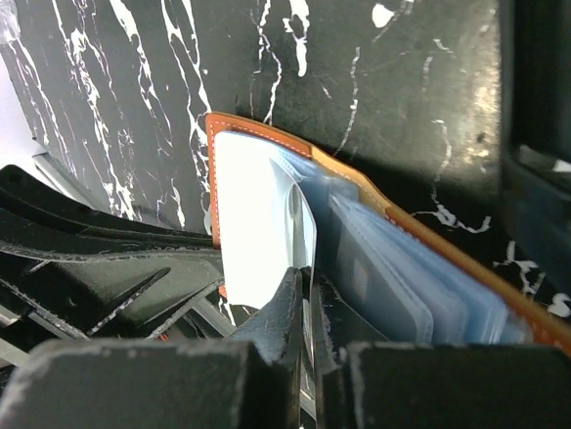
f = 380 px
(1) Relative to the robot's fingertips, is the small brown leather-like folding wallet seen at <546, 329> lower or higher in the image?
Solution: Lower
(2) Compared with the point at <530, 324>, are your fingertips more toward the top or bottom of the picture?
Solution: Top
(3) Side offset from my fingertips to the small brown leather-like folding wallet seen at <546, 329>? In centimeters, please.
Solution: Right 6.1 centimeters
